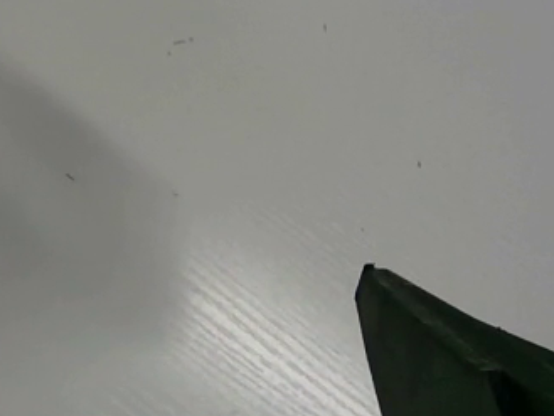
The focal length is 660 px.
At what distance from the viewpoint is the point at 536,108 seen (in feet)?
1.048

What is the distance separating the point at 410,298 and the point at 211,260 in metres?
0.158

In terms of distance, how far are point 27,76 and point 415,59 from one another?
0.167 metres

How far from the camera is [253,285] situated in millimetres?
278

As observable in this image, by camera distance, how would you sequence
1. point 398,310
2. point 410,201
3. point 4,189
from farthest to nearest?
1. point 410,201
2. point 4,189
3. point 398,310

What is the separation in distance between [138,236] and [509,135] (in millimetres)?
175

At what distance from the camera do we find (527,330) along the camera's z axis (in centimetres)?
31.8

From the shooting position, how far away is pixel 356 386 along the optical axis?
11.52 inches

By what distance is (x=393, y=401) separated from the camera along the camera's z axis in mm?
130

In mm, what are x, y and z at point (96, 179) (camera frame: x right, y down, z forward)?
(-72, -11, 258)

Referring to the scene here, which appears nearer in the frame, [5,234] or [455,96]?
[5,234]

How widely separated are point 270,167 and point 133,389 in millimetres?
107

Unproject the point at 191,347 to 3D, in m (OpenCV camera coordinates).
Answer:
(-0.036, 0.058, 0.270)

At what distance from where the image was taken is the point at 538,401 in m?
0.078

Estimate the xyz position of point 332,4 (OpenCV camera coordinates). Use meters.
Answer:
(0.023, -0.088, 0.289)

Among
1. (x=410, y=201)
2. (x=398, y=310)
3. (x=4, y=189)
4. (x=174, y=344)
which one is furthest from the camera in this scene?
(x=410, y=201)

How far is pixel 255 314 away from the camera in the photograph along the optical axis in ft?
0.914

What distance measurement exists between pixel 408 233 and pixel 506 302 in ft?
0.191

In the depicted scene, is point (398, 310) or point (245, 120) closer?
point (398, 310)

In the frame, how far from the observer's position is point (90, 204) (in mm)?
258

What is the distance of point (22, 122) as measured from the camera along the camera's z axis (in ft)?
0.819

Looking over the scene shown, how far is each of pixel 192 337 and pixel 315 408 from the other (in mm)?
62

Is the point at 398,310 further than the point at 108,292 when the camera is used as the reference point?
No
